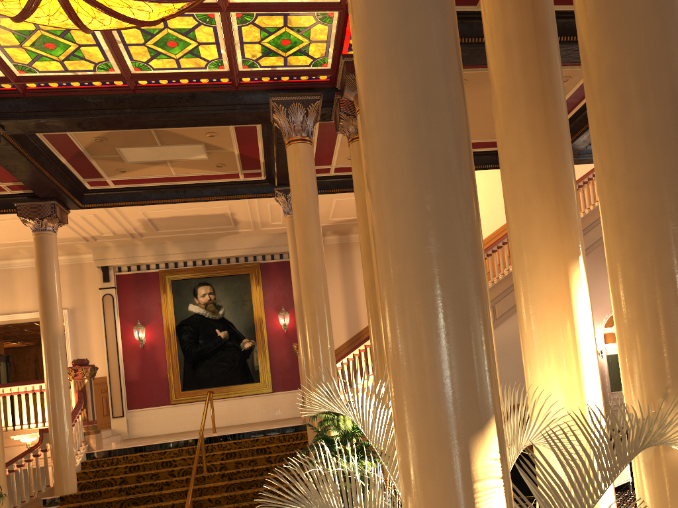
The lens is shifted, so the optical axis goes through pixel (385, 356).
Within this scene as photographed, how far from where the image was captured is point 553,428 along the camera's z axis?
6.76ft

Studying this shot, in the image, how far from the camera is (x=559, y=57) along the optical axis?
2783mm

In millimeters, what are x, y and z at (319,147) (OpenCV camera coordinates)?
(-1135, -3508, 9639)

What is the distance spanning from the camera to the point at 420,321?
170 cm

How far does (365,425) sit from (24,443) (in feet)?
35.5

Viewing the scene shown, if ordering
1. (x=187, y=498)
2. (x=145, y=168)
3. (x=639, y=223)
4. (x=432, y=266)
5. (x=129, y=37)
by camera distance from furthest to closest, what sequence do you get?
(x=145, y=168) → (x=187, y=498) → (x=129, y=37) → (x=639, y=223) → (x=432, y=266)

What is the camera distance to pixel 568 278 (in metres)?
2.66

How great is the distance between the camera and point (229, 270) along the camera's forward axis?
49.2ft

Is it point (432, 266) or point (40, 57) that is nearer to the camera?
point (432, 266)

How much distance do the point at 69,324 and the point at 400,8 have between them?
15.1 meters

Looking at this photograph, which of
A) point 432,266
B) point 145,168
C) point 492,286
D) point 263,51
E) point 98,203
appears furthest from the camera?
point 492,286

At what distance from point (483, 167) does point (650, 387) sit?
9655 mm

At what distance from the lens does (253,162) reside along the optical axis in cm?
993

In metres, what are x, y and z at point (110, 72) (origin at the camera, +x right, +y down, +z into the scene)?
(-3.28, -3.36, 6.79)

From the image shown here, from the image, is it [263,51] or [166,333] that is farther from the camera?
[166,333]

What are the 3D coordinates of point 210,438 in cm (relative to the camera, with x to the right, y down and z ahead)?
(-331, 157, 1106)

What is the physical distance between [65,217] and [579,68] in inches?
343

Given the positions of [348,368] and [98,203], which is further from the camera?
[348,368]

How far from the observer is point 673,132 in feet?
6.09

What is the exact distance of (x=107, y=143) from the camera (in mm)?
8585

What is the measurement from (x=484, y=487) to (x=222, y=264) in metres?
14.4

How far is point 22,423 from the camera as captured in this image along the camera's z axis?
62.6ft

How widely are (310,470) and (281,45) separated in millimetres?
6192
